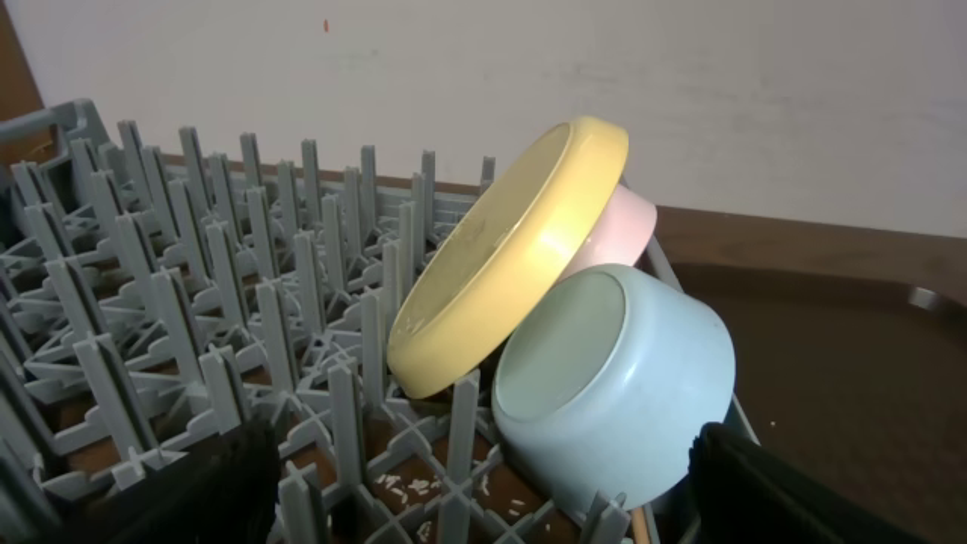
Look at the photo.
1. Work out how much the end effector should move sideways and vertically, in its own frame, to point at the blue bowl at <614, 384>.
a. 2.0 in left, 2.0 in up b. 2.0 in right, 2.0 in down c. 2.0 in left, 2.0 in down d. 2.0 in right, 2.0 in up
b. 2.0 in right, 2.0 in down
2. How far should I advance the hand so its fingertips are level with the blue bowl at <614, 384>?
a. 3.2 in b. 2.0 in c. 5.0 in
a. 3.2 in
